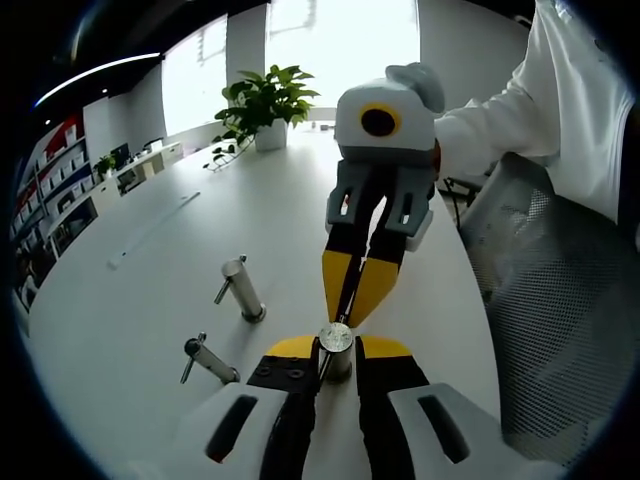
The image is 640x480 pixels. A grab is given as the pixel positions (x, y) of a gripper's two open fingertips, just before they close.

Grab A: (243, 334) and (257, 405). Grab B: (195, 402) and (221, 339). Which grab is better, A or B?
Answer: B

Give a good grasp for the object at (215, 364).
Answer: [[185, 354], [240, 386]]

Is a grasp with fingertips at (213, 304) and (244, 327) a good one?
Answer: Yes

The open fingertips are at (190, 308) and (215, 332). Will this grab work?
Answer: No

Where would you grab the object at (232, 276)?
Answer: [[213, 308], [266, 264]]

